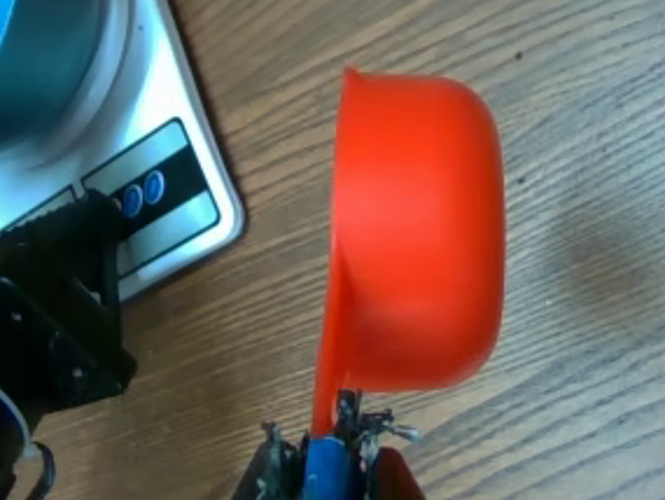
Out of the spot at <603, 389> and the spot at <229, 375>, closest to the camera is the spot at <603, 389>.
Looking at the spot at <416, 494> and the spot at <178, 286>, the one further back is the spot at <178, 286>.
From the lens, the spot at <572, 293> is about 0.29 meters away.
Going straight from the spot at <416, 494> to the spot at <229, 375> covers 0.29 meters.
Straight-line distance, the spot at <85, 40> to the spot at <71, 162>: 0.07 meters.
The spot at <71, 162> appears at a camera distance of 0.38 meters.
